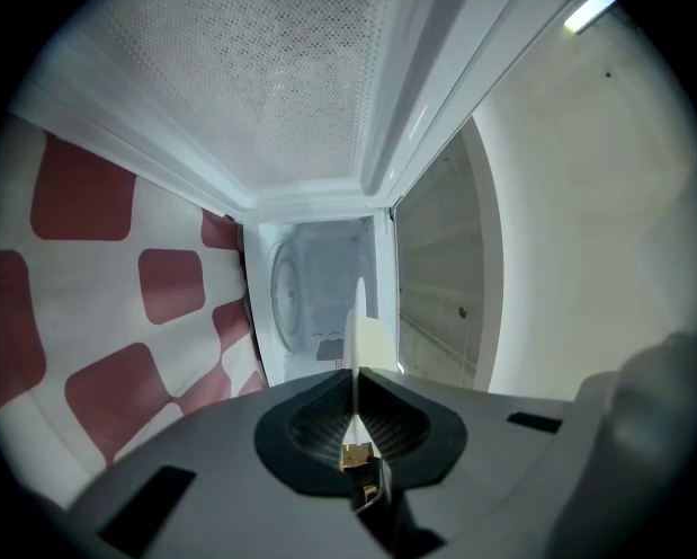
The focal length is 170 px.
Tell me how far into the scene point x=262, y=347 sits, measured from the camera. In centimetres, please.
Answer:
approximately 25.3 cm
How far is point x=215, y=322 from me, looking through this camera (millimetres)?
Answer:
approximately 183 mm
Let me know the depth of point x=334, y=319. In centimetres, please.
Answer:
approximately 50.9 cm
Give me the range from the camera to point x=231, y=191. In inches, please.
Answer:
approximately 6.0 in
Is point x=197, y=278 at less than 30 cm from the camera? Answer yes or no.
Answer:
yes
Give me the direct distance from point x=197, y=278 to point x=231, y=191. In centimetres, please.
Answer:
approximately 10.7 cm
